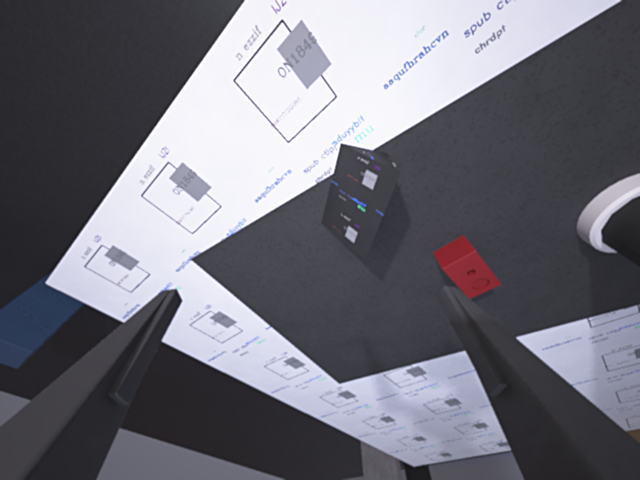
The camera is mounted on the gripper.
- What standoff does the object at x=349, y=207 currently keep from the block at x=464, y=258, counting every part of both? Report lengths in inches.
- 4 in
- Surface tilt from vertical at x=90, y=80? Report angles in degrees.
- 90°
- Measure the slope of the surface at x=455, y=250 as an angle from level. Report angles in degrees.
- 90°
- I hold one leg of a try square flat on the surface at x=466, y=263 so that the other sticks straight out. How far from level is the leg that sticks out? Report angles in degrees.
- 89°
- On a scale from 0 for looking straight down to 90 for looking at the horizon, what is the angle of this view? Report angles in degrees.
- 35°
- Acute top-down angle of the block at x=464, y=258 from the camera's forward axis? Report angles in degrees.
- 47°
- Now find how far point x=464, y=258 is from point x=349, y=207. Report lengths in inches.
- 6 in
